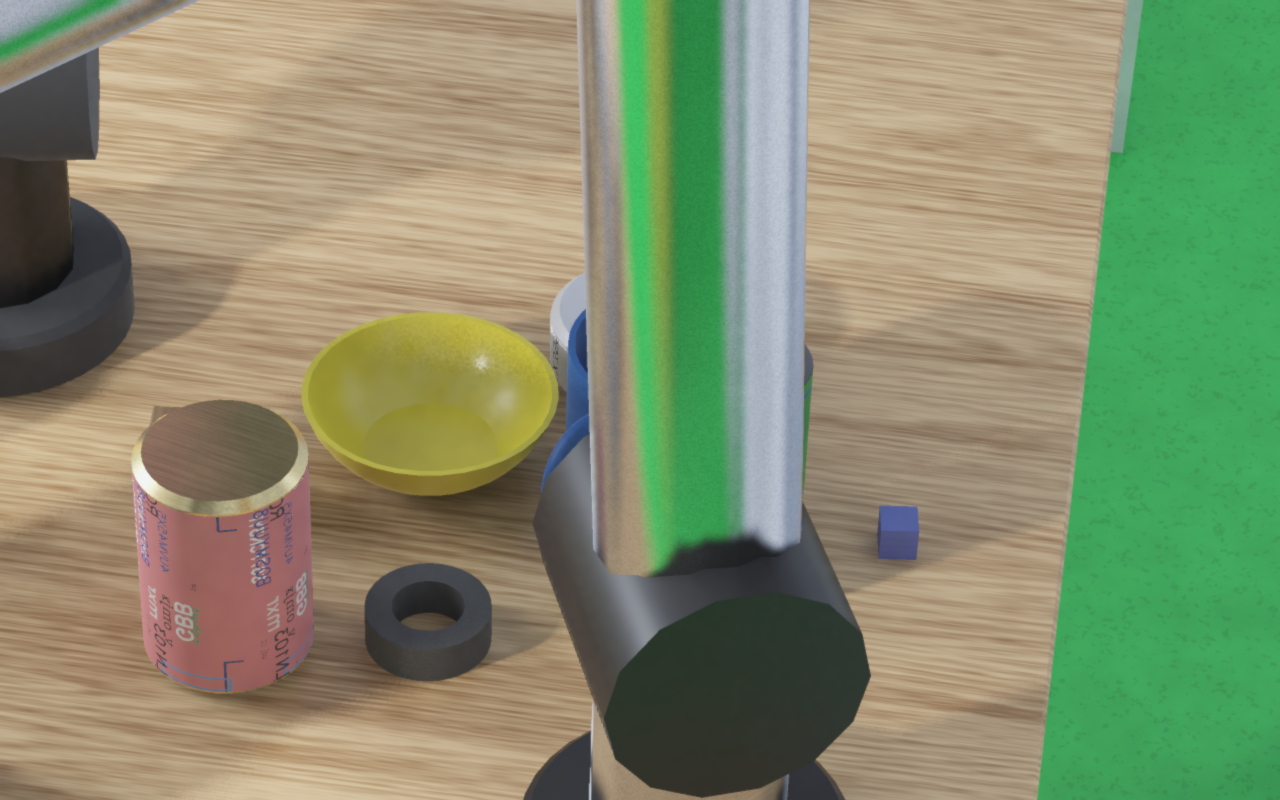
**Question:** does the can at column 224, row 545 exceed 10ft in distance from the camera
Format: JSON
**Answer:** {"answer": false}

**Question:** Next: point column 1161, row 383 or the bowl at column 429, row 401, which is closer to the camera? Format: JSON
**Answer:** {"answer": "bowl at column 429, row 401"}

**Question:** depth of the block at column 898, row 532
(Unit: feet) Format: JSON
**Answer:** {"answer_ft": 5.8}

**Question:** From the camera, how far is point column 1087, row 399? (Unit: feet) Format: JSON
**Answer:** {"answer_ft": 10.2}

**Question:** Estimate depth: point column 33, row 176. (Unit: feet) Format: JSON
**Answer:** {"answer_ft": 5.9}

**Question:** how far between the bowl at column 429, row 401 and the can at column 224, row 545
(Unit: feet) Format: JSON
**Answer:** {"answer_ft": 0.8}

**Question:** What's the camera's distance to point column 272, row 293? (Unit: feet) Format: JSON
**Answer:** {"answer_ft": 6.2}

